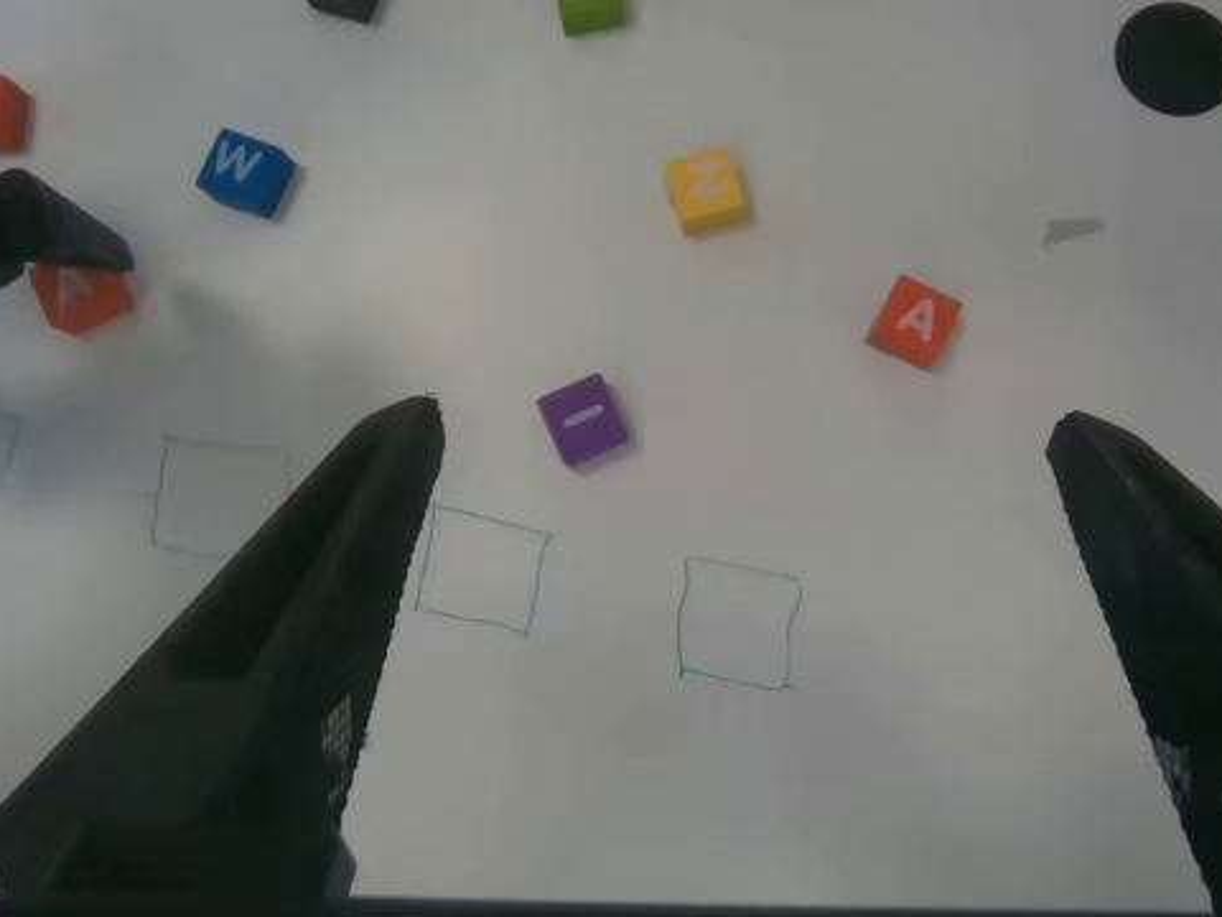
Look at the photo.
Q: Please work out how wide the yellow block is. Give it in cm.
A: 3.3 cm
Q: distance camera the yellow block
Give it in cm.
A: 36.2 cm
